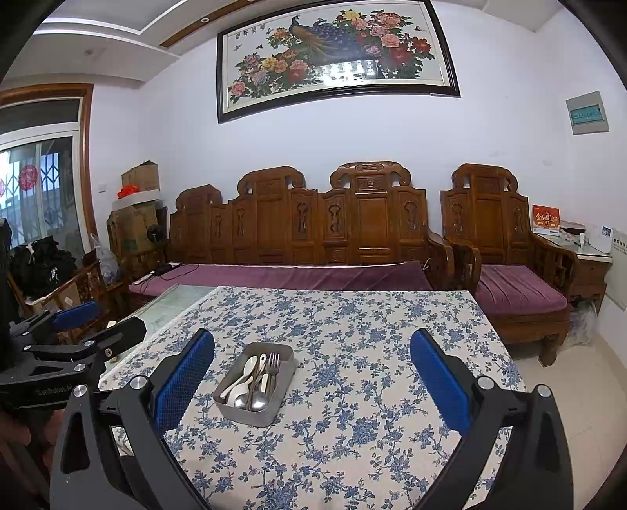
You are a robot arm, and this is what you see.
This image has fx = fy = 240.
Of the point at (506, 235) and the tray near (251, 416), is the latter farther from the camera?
no

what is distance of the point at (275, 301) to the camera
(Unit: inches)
approx. 35.1 inches

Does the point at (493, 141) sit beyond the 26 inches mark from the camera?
yes

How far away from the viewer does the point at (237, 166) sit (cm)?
approx. 168.5 centimetres

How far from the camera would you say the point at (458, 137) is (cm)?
approx. 120.0 centimetres

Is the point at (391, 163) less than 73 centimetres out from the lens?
no

